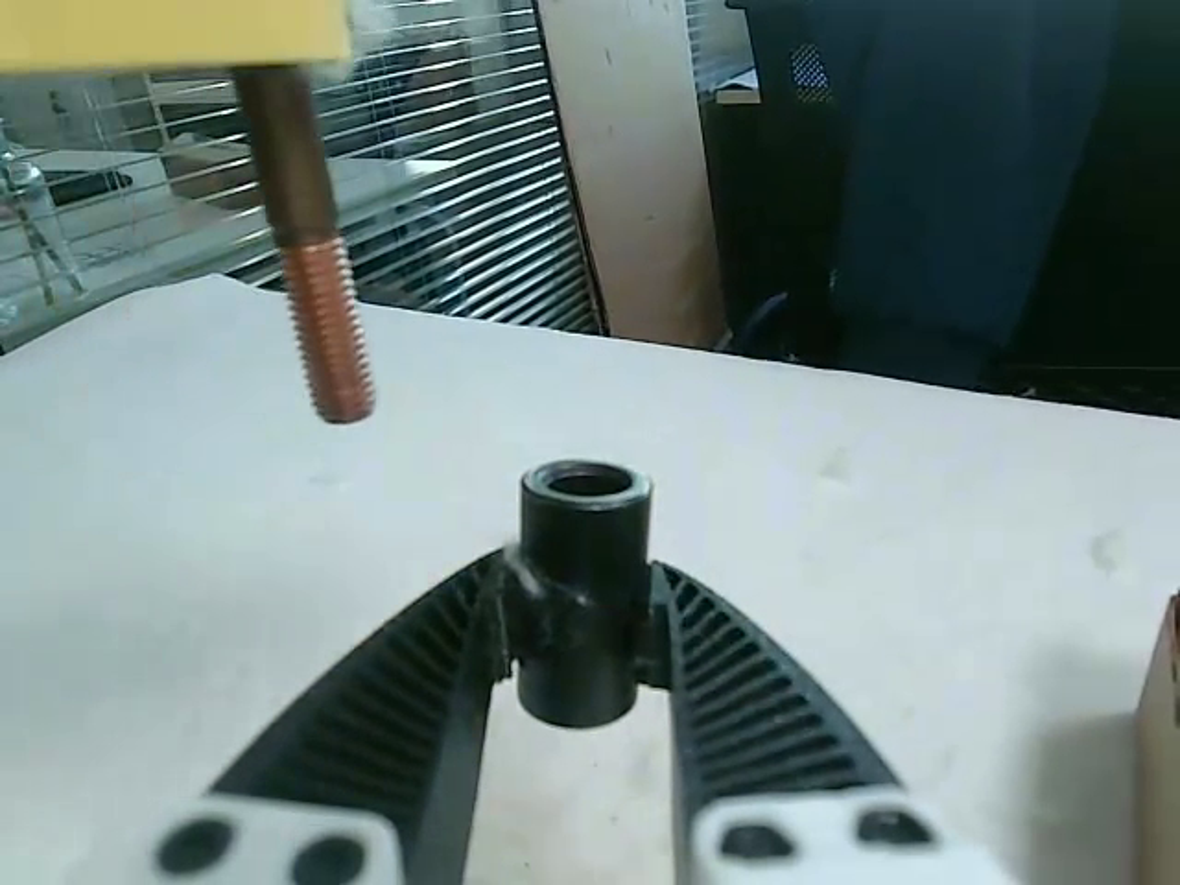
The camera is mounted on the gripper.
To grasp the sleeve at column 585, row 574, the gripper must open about 2.3 cm.
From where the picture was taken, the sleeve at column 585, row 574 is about 12.7 cm away.
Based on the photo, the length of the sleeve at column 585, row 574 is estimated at 4.3 cm.
